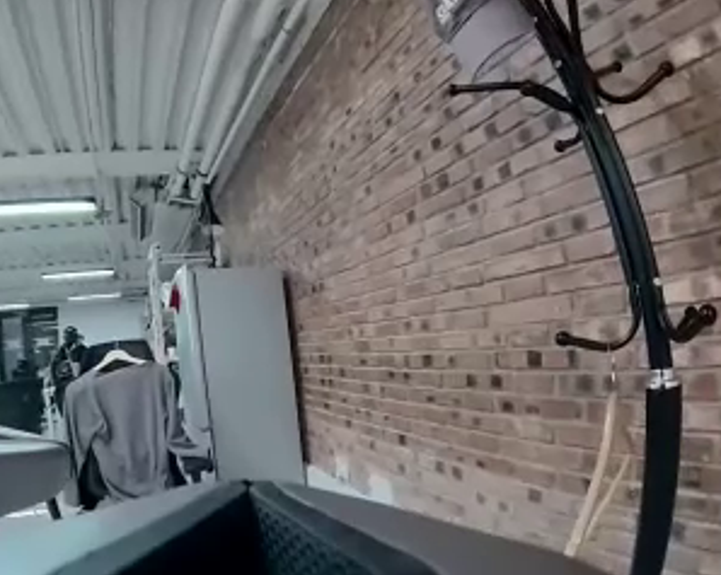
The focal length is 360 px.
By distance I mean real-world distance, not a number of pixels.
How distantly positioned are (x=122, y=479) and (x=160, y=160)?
9.417 feet

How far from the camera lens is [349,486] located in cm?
167.8

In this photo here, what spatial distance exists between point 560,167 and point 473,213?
281 mm

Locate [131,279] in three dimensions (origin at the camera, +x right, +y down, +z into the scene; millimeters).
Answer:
(-2910, -123, 4084)

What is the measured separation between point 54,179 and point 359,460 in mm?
3748

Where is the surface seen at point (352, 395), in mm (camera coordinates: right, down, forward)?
(-27, 489, 1655)

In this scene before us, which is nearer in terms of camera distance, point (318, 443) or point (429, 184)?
point (429, 184)

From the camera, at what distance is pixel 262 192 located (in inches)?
94.59

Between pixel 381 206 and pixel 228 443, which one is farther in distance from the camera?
pixel 228 443

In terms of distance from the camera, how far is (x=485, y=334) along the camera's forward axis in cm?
107.5

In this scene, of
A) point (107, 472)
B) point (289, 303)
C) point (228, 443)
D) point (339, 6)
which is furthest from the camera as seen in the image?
point (289, 303)

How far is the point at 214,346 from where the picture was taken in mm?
1754

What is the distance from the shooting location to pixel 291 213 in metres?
2.05

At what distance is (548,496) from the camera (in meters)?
0.89

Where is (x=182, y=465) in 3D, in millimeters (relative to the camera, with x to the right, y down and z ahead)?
(-628, 674, 1162)

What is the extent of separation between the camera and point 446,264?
3.870 feet

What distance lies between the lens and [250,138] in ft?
8.34

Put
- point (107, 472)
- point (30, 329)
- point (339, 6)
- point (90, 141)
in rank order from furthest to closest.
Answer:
point (30, 329)
point (90, 141)
point (339, 6)
point (107, 472)

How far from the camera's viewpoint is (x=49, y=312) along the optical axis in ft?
12.20

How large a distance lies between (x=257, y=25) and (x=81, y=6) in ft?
3.26

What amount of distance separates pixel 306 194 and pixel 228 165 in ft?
4.79

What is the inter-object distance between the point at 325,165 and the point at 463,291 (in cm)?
95.3

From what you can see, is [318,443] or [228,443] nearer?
[228,443]
